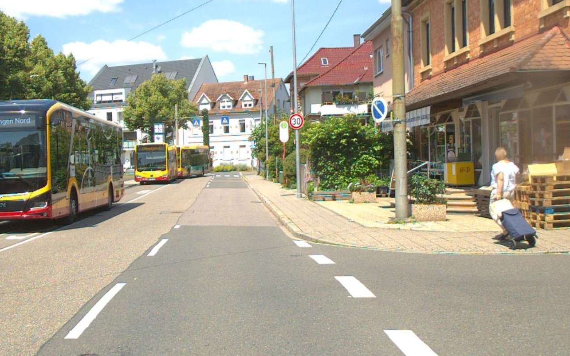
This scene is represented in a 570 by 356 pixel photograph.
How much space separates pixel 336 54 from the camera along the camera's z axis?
2637 inches

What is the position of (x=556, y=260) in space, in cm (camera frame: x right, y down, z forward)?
(399, 116, 1088)

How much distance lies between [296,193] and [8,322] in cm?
2643

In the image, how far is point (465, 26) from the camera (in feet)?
74.3

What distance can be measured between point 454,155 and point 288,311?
1786 cm

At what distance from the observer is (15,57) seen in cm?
5172

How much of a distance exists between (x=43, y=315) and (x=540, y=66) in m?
11.7

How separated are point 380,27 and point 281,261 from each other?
2413 centimetres

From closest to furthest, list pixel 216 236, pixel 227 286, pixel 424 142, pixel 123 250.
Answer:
pixel 227 286, pixel 123 250, pixel 216 236, pixel 424 142

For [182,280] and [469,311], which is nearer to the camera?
[469,311]

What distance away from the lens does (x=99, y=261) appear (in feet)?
37.4

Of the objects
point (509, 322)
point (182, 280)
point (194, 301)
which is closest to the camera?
point (509, 322)

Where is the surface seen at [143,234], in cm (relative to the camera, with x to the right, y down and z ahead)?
(-328, 124, 1636)

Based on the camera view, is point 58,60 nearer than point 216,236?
No

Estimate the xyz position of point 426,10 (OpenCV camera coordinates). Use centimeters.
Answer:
(527, -596, 2706)

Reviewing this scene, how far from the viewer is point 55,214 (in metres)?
17.7

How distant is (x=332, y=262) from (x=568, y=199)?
6426 mm

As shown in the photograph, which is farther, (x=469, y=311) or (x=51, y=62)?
(x=51, y=62)

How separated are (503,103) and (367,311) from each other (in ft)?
47.6

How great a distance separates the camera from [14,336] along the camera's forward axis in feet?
20.6

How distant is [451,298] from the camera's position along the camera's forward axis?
793 centimetres

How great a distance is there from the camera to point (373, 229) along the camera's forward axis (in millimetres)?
16130

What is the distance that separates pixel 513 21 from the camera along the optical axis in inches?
751
